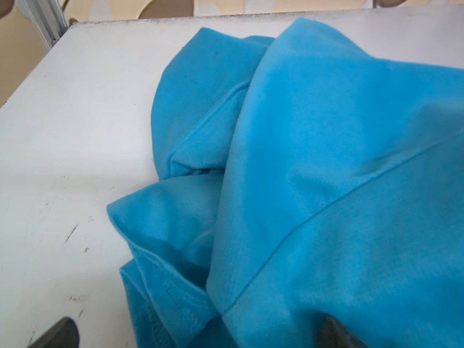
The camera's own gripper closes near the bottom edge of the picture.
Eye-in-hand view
Moving straight along its axis, the tool tip reaches the level of the turquoise cloth @ [348, 196] after 32 millimetres.
The planar move that aligns the end effector with the turquoise cloth @ [348, 196] is 67 millimetres to the right and 39 millimetres up.
